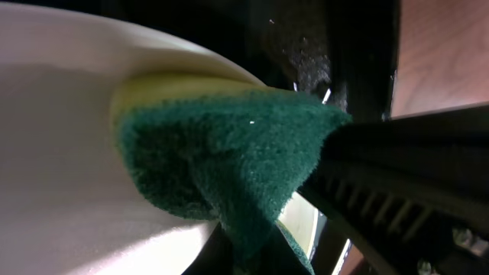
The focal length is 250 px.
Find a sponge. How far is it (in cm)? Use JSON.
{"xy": [228, 160], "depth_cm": 6.2}
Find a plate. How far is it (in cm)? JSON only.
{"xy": [62, 153], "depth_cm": 6.5}
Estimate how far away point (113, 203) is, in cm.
7.8
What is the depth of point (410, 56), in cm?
18.0
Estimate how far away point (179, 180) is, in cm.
6.8
